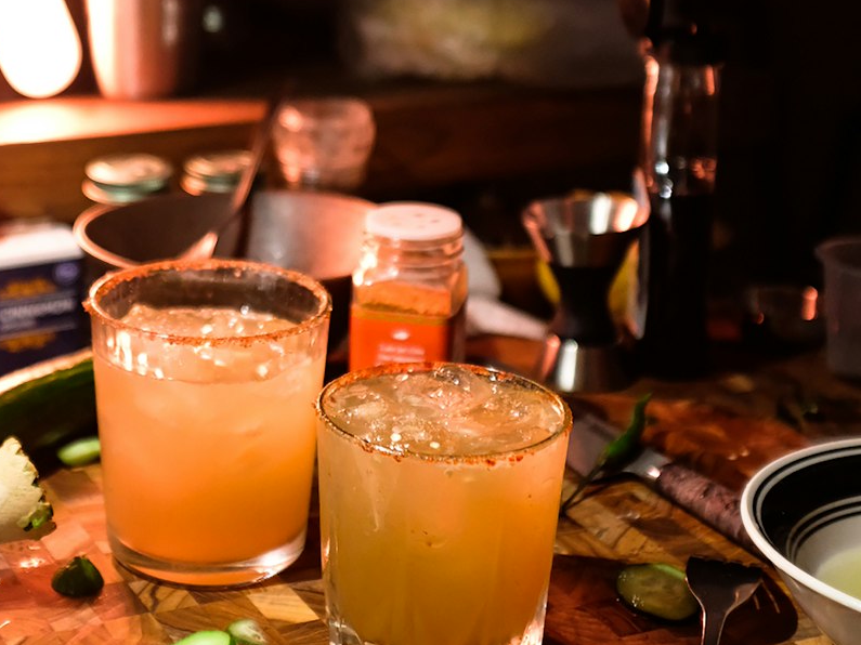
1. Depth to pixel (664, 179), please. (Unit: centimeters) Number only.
116
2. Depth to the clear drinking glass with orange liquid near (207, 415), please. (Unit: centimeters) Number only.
95
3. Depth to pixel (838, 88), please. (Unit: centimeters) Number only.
169
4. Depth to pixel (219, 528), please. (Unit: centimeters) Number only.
97
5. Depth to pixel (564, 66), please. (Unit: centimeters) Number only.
150
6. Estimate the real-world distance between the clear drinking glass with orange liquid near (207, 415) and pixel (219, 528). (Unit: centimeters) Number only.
5
